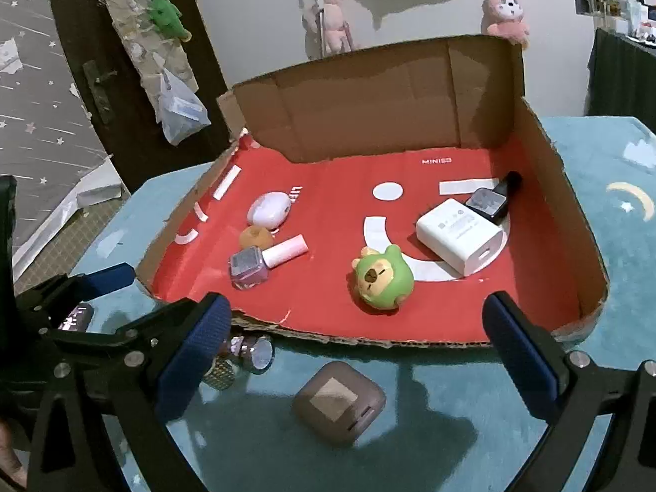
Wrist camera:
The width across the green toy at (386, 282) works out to 0.039 meters.
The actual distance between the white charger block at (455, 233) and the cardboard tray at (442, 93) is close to 0.177 meters.
